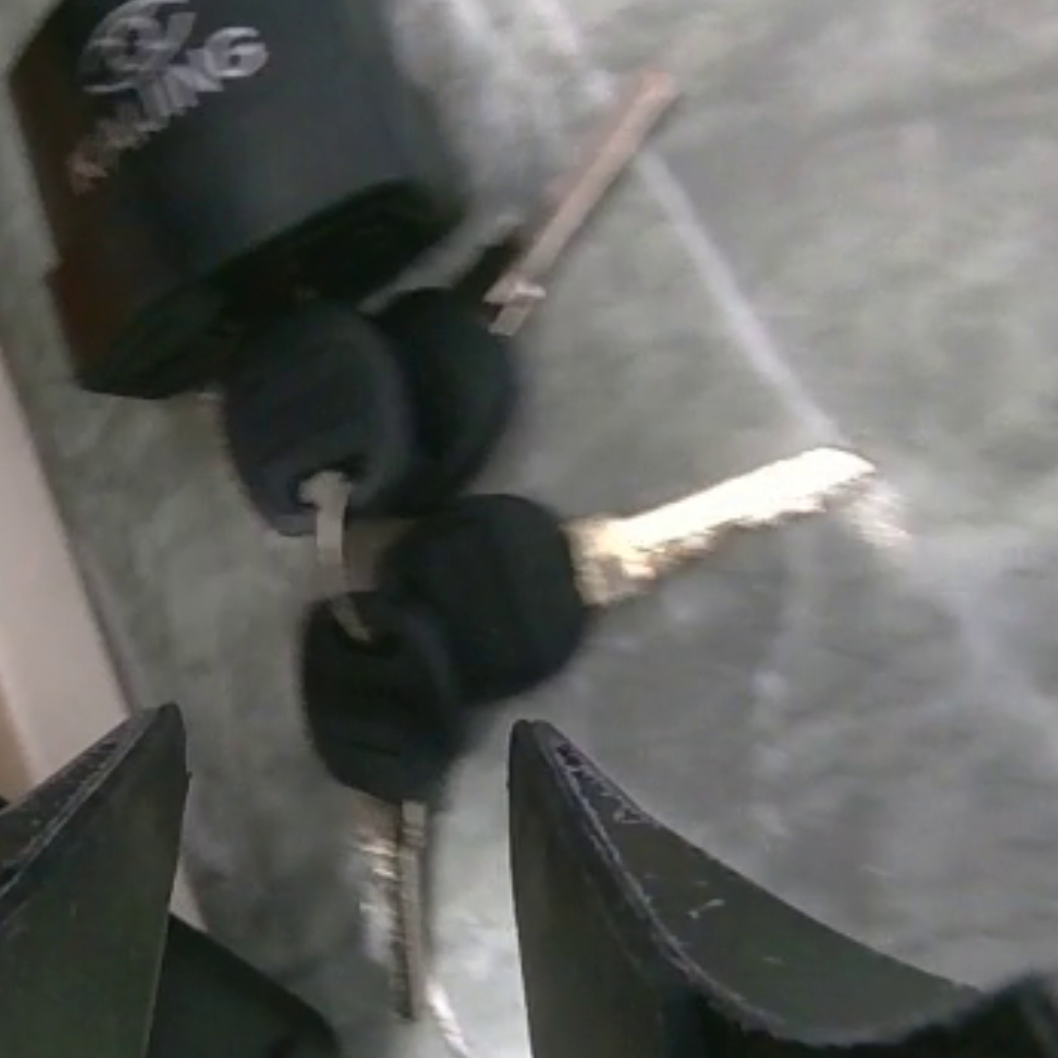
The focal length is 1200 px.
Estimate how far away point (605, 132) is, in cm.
14.6
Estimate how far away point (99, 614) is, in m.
0.195
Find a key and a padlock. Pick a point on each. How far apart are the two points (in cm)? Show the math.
Key: pixel (510, 577), depth ≈ 15.3 cm
Padlock: pixel (239, 157), depth ≈ 14.0 cm
Gap across the image ≈ 5.9 cm
Depth gap = 15.3 - 14.0 = 1.3 cm
Straight-line distance = sqrt(gap across the image^2 + depth gap^2) = sqrt(5.9^2 + 1.3^2) = 6.0 cm
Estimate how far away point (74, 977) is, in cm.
10.0
